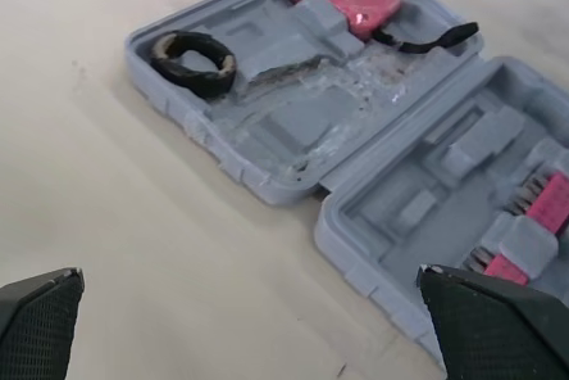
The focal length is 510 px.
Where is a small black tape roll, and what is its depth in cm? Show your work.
Position in the image: (208, 86)
Endpoints: (157, 41), (234, 82)
Span in pixels = √((234 − 157)² + (82 − 41)²) = 87 px
Actual span ≈ 4.3 cm
Distance = focal length × actual span ÷ span in pixels = 510 × 4.3 ÷ 87 = 25.2 cm
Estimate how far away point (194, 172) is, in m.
0.236
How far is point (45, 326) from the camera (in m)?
0.082
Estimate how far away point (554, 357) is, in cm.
6.5
